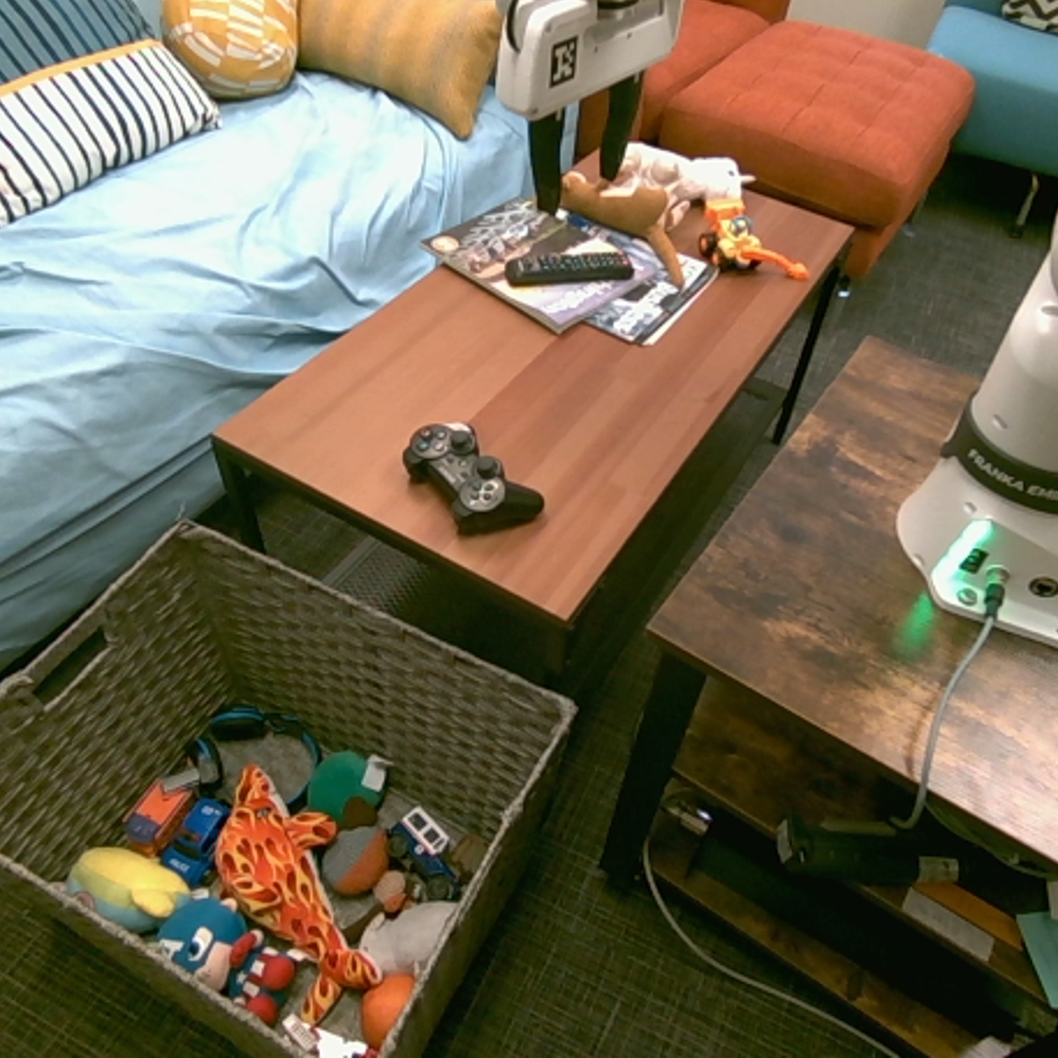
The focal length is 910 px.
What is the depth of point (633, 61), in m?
0.733
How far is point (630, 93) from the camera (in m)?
0.768
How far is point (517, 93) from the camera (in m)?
0.656
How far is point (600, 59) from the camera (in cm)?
69.6
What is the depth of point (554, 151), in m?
0.720
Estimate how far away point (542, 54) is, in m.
0.638
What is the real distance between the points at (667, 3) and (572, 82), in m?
0.127
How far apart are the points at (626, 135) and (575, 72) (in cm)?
12.4
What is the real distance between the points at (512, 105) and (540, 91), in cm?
2.3
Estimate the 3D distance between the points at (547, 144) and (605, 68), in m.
0.072
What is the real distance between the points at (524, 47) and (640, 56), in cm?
14.4
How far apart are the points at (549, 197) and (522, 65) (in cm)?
13.2
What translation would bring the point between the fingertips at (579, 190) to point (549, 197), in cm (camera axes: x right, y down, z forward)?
-2.6, 1.9, -4.0
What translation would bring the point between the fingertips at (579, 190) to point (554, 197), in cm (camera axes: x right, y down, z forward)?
-2.2, 2.1, -4.3
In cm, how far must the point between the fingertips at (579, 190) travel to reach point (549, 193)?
5.3
